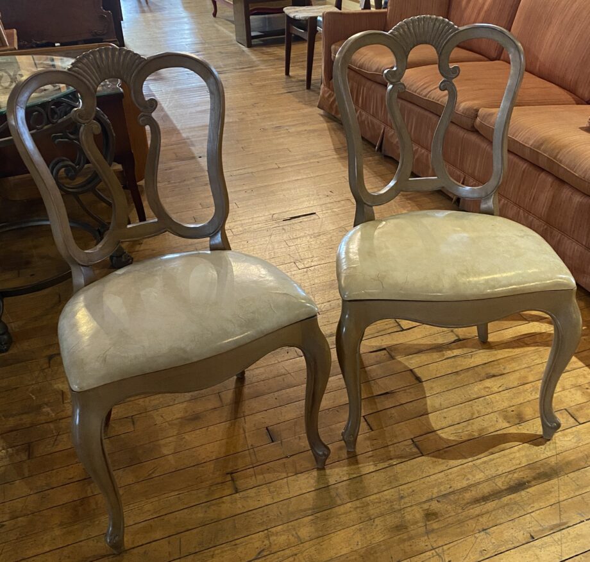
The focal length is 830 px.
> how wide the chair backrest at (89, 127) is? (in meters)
Somewhere near 0.41 meters.
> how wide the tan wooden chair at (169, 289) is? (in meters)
Somewhere near 0.42 meters.
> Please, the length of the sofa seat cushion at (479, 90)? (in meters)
I'd guess 0.60 meters.
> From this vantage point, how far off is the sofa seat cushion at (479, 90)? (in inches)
106 inches, roughly.
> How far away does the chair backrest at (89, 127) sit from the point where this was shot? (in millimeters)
The depth is 1693 millimeters.
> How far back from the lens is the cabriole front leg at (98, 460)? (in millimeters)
It's 1558 millimeters away.
